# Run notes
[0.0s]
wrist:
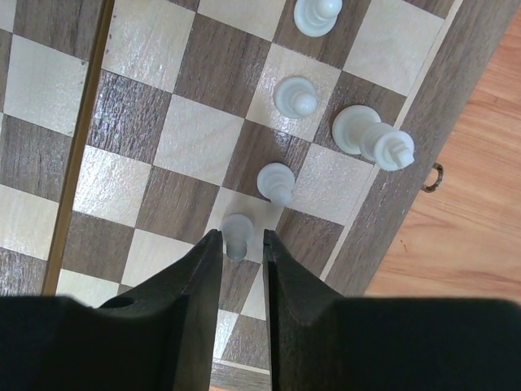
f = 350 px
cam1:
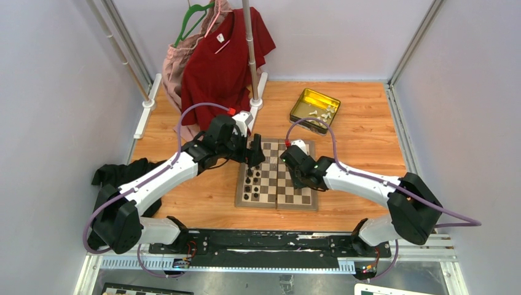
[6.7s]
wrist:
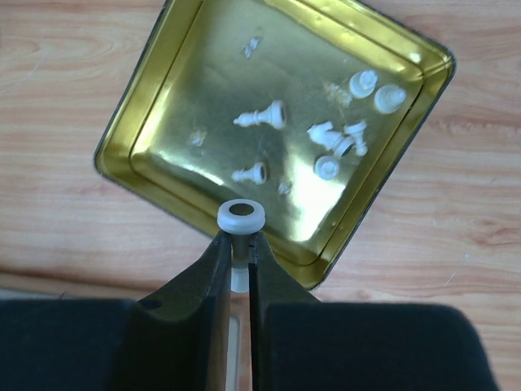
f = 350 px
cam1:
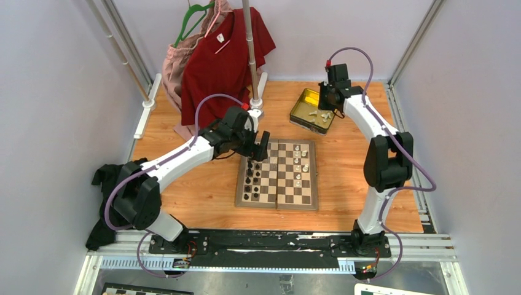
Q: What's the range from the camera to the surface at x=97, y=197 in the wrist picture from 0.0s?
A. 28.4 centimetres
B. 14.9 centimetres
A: B.
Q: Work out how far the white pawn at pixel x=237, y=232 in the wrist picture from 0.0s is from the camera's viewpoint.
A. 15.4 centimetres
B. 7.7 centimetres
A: A.
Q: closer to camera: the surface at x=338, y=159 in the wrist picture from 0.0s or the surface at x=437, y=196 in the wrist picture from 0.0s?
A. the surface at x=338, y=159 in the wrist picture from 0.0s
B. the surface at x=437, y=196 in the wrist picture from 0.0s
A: A.
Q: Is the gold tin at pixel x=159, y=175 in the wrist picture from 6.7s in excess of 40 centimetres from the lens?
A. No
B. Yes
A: A.
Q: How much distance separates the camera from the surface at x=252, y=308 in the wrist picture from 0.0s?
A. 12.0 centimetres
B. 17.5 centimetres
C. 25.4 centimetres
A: B.
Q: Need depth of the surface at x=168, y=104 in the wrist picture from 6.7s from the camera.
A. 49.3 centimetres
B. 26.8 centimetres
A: B.
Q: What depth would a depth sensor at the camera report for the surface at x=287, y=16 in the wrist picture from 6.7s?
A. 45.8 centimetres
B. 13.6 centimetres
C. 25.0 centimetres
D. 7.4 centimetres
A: C.
